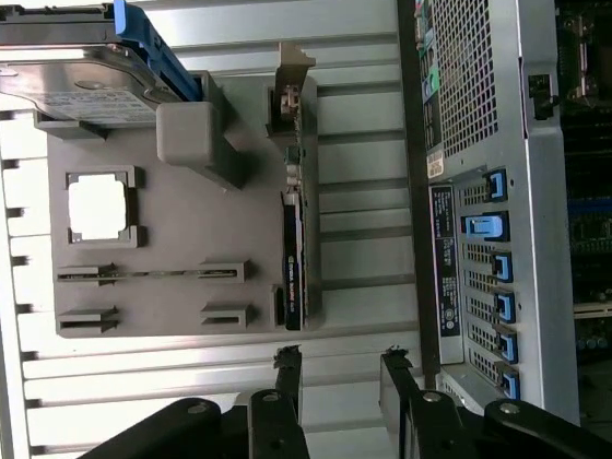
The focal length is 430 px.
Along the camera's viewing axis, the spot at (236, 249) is 35.1 cm out.
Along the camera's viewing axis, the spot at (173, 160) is 21.4 cm out.
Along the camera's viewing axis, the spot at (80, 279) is 32.5 cm out.
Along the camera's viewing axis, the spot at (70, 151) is 35.1 cm out.
